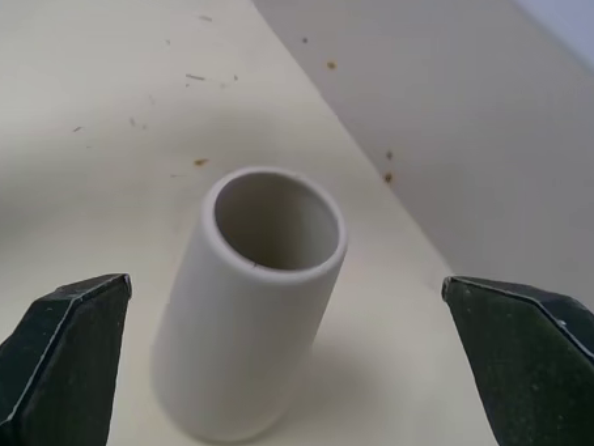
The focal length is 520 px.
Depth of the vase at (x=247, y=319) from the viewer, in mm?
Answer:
188
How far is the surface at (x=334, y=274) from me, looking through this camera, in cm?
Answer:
19.2
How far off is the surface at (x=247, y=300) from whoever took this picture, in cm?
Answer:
18.1
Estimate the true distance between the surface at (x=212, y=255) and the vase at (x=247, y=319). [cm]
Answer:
2.7
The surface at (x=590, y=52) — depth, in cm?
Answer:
66.2
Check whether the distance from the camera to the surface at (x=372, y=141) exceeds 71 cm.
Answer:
no
